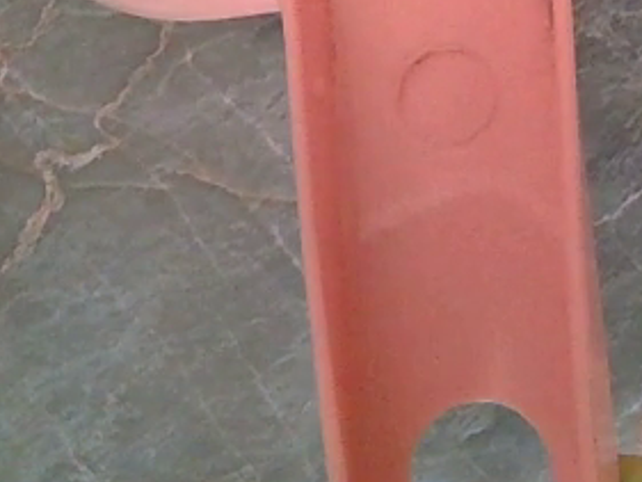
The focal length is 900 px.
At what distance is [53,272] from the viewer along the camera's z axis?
155 millimetres

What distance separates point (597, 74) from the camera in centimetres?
12.9

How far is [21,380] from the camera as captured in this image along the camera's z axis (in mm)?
159

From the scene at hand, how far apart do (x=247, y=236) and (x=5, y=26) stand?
0.051 metres

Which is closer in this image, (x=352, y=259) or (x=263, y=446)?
(x=352, y=259)

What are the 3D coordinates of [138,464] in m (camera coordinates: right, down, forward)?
(-0.029, 0.036, 0.156)

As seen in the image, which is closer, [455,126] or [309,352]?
[455,126]

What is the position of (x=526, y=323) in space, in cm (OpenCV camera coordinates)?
(1.9, 0.7, 8.0)

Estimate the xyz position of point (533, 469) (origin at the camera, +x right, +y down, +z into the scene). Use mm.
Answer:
(34, 36, 141)

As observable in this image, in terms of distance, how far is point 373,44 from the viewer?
0.084 metres

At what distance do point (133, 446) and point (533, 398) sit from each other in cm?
9.2

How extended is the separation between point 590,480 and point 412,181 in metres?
0.031

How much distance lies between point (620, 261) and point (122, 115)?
0.081 m

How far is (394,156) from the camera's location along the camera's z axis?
0.272ft

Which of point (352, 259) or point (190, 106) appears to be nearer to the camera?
point (352, 259)

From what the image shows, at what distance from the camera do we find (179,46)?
0.144m

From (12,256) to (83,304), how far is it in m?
0.014

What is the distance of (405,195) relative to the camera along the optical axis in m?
0.083

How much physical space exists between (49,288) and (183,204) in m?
0.027

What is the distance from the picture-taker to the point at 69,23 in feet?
0.484

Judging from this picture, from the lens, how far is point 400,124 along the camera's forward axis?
83mm
